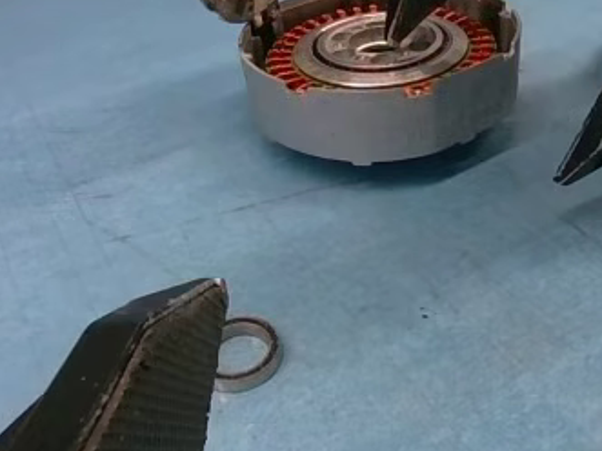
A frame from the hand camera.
Operator: Given pixel (77, 380) and pixel (395, 213), return the one closer to the camera. Tell me briefly.
Robot: It looks like pixel (77, 380) is nearer.
Operator: Guess how far the housing at (377, 80) is from the lens. I need it in centimeters. Tell me briefly.
Robot: Its depth is about 21.9 centimetres.
Operator: At what distance from the camera does pixel (326, 180) appear? I need it in centimeters. Tell me briefly.
Robot: It's about 23.2 centimetres away.
Operator: camera to pixel (157, 259) distance pls
I need it in centimeters. Tell me briefly.
Robot: Pixel (157, 259) sits about 21.1 centimetres away.
Operator: Between pixel (77, 380) and pixel (395, 213), what's the distance? I need it in centimeters. Tell me briefly.
Robot: That's roughly 14.7 centimetres.
